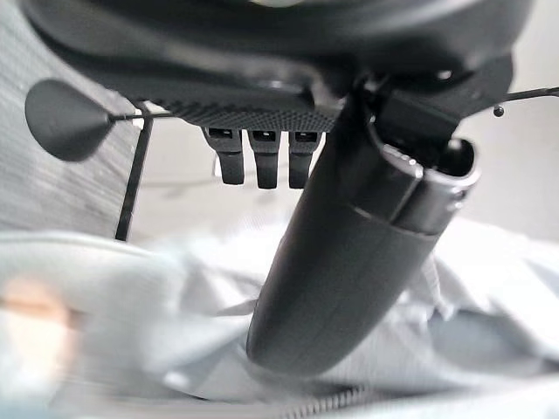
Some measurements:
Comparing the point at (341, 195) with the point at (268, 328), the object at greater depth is the point at (268, 328).
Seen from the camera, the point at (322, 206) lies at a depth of 6.9 centimetres.
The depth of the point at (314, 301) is 8.3 centimetres.
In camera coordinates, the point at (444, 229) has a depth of 6.8 centimetres.
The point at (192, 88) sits 5.2 centimetres from the camera.
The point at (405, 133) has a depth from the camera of 5.6 centimetres.
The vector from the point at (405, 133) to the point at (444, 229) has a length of 2.8 centimetres.
